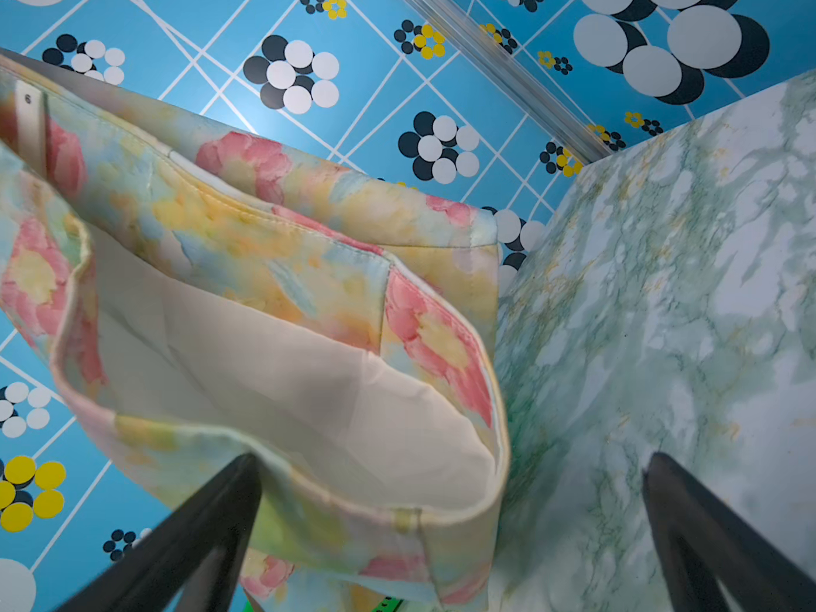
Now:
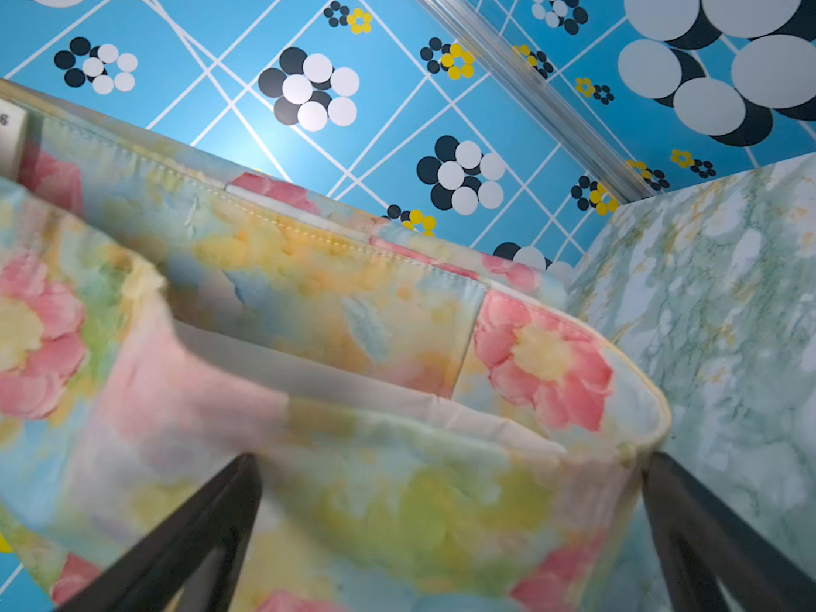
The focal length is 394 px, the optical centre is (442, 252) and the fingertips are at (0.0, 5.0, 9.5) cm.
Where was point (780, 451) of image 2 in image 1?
[698, 325]
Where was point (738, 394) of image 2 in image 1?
[671, 294]
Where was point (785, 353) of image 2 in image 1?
[704, 257]
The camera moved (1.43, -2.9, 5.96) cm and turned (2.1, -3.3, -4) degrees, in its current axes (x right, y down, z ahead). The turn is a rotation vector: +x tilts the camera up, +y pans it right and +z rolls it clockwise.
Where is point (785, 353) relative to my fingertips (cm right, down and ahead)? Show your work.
In image 1: (704, 257)
Lens distortion: small, but non-square pixels can throw off triangulation
Depth ≈ 25.1 cm
Right of the camera ≈ 21.8 cm
Down from the camera ≈ 6.1 cm
From the fingertips = (right, down, depth) - fingertips = (21.8, 6.1, 25.1) - (0.0, 5.0, 9.5) = (21.8, 1.1, 15.6) cm
Between the fingers? no
